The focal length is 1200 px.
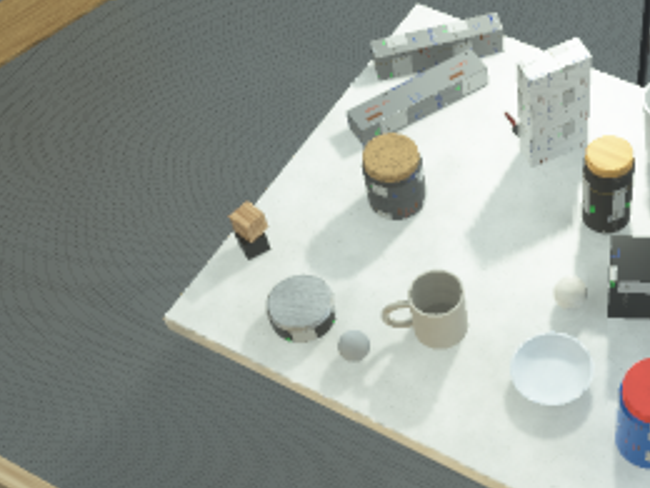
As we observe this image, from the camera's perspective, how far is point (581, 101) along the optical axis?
5.121ft

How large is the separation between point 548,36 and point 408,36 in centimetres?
123.8

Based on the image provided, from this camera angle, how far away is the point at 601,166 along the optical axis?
1.446m

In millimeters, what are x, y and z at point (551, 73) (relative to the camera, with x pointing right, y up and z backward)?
(281, 213, -1498)

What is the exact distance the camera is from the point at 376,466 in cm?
229.6

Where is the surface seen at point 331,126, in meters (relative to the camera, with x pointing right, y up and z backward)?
(0.010, 0.164, -1.724)

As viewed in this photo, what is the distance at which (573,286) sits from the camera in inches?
57.29

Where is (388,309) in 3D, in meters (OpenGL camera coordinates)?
(0.076, -0.078, -1.455)

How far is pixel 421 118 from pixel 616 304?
422 mm

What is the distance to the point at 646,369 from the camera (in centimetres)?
128.1

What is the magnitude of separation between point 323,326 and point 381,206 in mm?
188

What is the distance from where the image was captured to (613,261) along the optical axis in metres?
1.418

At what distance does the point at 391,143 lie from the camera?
156.4cm

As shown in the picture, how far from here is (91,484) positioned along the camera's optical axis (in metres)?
2.375

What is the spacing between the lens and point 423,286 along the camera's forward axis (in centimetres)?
147.9

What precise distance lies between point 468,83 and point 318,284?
38.7cm
